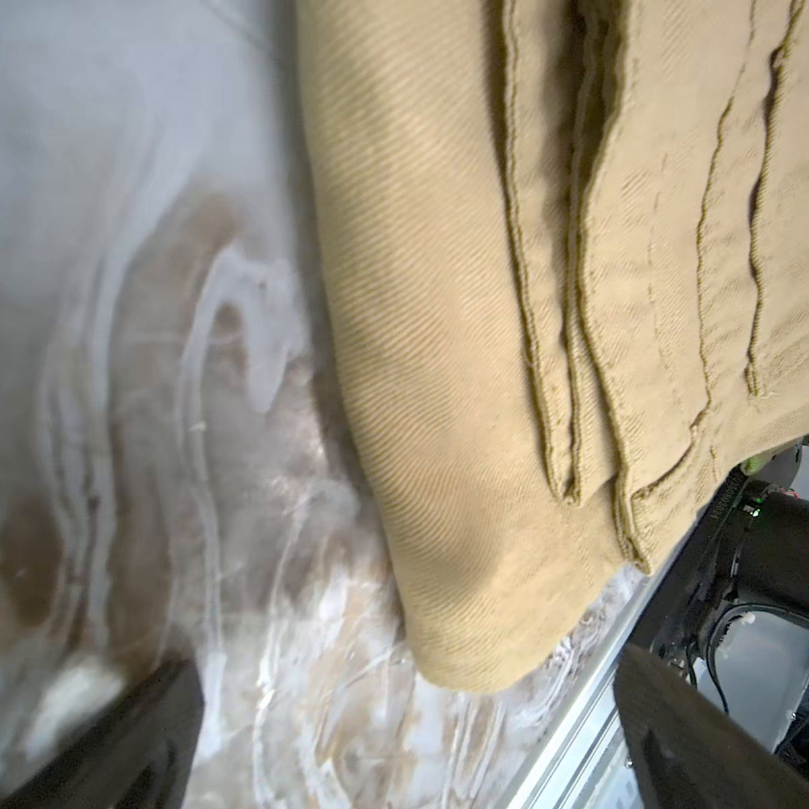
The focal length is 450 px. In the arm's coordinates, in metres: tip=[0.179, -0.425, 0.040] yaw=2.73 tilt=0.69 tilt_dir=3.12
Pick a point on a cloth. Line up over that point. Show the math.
Cloth: pixel (606, 183)
Where the gripper would land: (348, 604)
Gap right in the image ≈ 0.054 m
Gap up in the image ≈ 0.094 m
Image right, in the arm's axes = (cos(yaw), sin(yaw)) = (cos(2.73), sin(2.73)) = (-0.916, 0.400)
Image up, in the arm's axes = (-sin(yaw), cos(yaw)) = (-0.400, -0.916)
Move = gap right * image right + gap up * image up = 0.054 * (-0.916, 0.400) + 0.094 * (-0.400, -0.916) = (-0.087, -0.065) m
New position = tip + move = (0.179, -0.425) + (-0.087, -0.065) = (0.092, -0.490) m
Length of the move = sqrt((-0.087)^2 + (-0.065)^2) = 0.109 m
Lined up to begin with (within 0.02 m)? 0.109 >= 0.02, so no
